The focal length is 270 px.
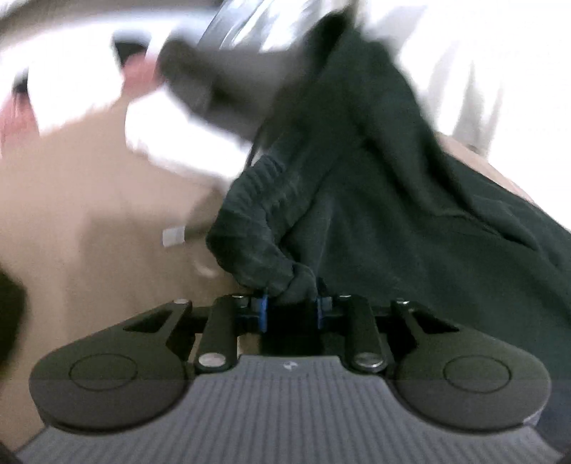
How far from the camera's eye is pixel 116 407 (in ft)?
0.139

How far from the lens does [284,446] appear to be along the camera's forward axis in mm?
40

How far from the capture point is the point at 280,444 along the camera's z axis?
4.0cm

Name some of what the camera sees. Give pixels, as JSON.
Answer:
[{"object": "dark green knitted garment", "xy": [375, 214]}]

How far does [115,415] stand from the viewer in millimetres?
40

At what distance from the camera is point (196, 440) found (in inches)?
1.56
